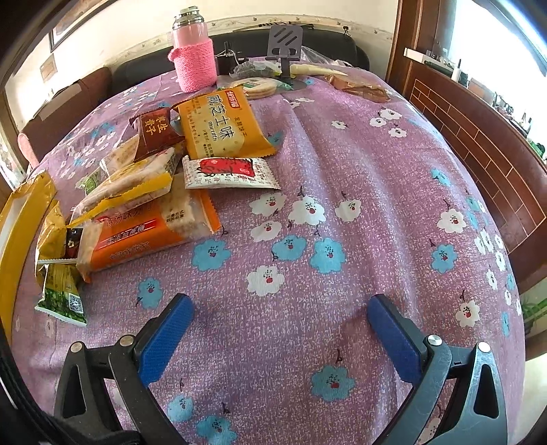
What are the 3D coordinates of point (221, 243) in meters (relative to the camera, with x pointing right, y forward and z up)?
(-0.037, 0.133, -0.005)

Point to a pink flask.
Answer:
(194, 58)

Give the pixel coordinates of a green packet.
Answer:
[63, 297]

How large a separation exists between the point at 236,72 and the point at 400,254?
39.1 centimetres

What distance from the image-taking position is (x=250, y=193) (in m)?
0.157

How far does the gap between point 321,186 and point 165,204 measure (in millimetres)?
113

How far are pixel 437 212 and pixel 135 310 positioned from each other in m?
0.229

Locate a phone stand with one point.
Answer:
(285,45)

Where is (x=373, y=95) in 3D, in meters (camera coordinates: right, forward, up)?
(0.145, 0.247, 0.215)

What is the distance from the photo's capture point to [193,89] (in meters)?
0.304

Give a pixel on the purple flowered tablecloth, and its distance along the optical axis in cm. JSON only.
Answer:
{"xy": [342, 144], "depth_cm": 18.7}

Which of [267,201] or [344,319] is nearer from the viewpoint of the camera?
[344,319]

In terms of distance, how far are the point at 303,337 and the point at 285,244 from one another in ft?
0.185

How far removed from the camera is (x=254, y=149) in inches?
6.77

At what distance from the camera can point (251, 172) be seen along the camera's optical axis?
154mm

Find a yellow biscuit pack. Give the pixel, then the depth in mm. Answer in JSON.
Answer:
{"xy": [222, 126], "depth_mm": 167}

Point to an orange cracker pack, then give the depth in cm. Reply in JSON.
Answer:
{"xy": [147, 233], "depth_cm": 11.4}

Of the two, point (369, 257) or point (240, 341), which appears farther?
point (369, 257)

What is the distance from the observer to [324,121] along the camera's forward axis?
8.42 inches

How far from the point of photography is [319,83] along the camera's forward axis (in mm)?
297

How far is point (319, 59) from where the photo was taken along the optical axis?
2.517 feet

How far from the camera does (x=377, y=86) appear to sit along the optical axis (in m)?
0.245

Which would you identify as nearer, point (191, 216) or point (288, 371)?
point (288, 371)
